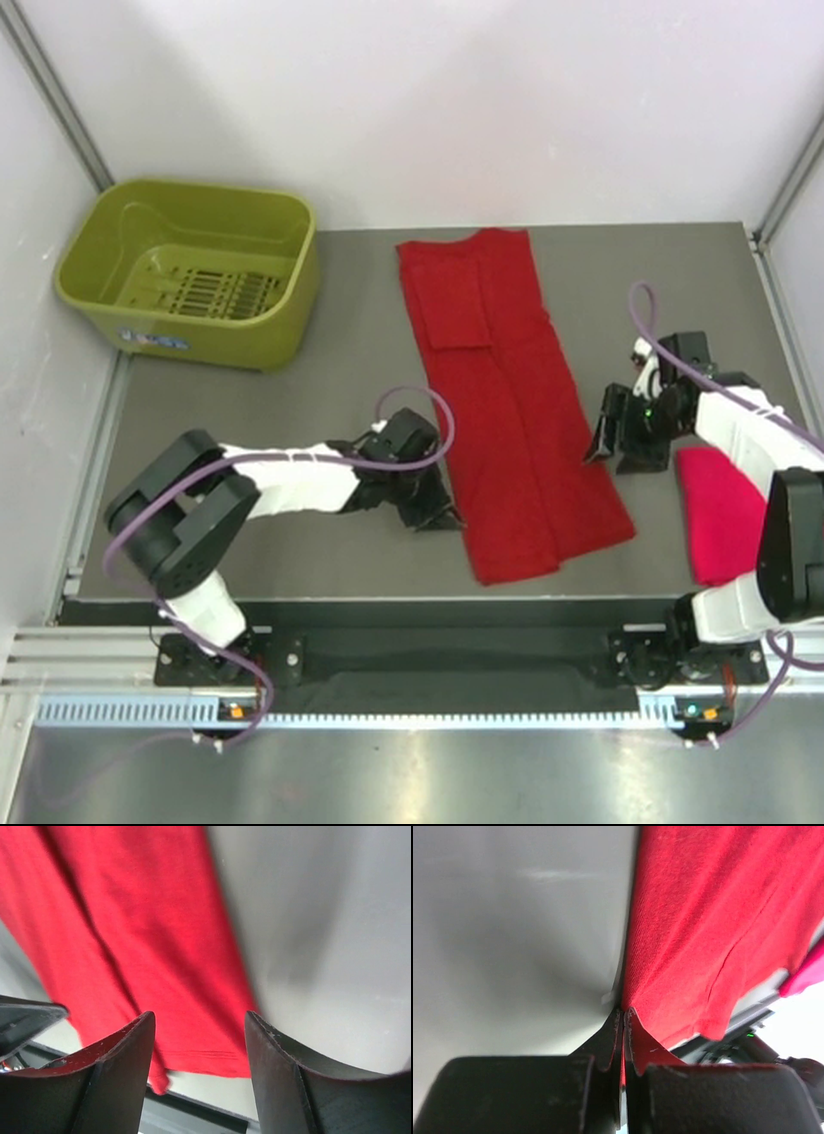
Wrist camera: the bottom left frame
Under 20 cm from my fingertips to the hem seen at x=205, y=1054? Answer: yes
